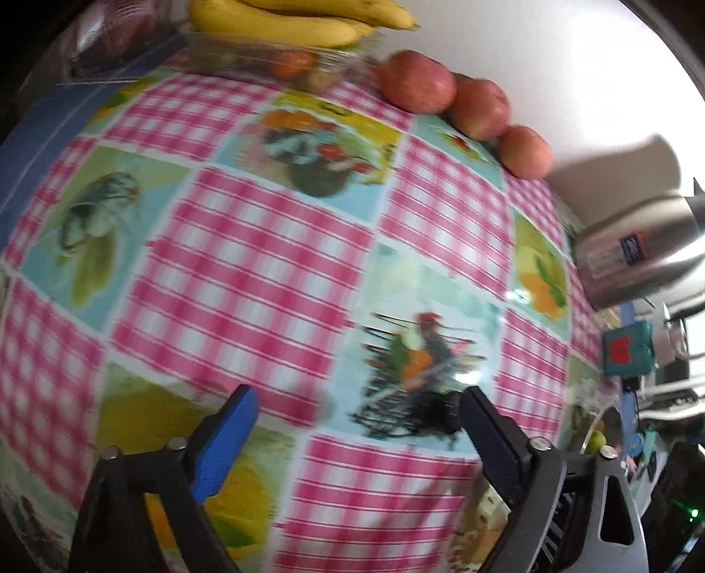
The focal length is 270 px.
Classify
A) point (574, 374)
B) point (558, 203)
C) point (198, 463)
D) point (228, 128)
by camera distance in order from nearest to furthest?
point (198, 463), point (228, 128), point (574, 374), point (558, 203)

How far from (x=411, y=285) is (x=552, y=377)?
18.0 centimetres

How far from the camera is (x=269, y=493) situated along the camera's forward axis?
114 millimetres

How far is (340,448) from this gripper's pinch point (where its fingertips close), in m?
0.042

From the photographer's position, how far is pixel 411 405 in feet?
0.504

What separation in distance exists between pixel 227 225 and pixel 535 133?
0.341 metres

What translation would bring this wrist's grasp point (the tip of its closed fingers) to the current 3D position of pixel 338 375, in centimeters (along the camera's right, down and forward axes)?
(-1.0, 0.0, 1.2)

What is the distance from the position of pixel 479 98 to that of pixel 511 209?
0.129m

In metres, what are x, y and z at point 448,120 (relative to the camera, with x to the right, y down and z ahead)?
(0.107, -0.223, 0.247)

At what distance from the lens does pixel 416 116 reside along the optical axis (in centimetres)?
22.6

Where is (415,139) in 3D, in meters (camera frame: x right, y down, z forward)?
(0.053, -0.155, 0.208)

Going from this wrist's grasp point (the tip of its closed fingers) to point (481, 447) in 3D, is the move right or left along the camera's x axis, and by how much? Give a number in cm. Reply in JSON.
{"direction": "right", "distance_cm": 4.8}

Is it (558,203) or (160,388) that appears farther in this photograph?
(558,203)

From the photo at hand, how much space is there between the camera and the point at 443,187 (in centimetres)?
20.1

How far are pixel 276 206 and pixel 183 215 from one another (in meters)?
0.058

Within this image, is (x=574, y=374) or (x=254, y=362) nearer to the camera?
(x=254, y=362)

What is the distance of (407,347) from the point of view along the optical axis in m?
0.161

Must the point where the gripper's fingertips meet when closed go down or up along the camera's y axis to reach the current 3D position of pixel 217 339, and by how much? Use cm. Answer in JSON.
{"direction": "up", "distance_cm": 2.0}

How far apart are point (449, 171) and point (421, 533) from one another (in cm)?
29.0

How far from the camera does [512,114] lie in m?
0.239

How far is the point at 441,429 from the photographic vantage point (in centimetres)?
14.5

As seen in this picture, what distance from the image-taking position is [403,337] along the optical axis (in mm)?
161

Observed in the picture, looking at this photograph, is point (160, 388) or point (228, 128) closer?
point (160, 388)

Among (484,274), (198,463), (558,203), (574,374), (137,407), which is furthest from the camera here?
(558,203)

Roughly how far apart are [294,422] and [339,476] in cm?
4.1

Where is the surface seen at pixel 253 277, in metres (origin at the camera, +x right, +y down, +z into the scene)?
(-0.056, -0.017, 0.137)

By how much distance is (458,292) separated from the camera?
0.183 metres
